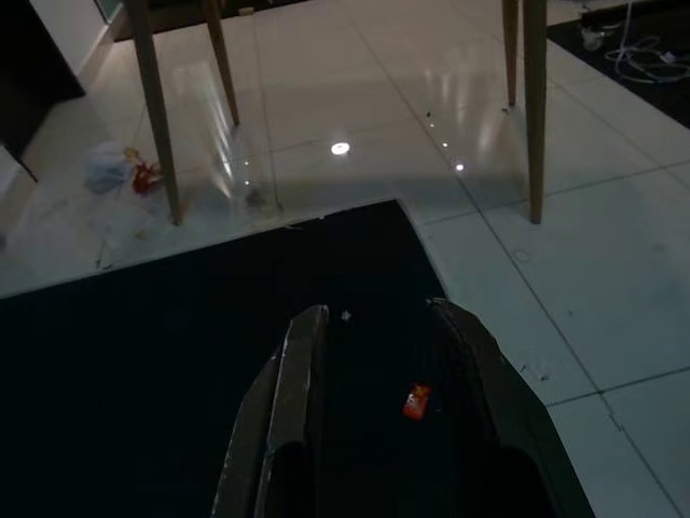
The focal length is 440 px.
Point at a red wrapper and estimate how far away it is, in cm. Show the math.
Location: (416, 401)
Endpoints: (412, 419), (423, 384)
Apparent size = √((423 - 412)² + (419 - 384)²) = 37 px
Actual size ≈ 6.9 cm
Distance = focal length × actual size / apparent size = 440 × 6.9 / 37 = 82.1 cm
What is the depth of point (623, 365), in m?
0.848
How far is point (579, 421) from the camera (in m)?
0.789
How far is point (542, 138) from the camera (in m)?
1.003
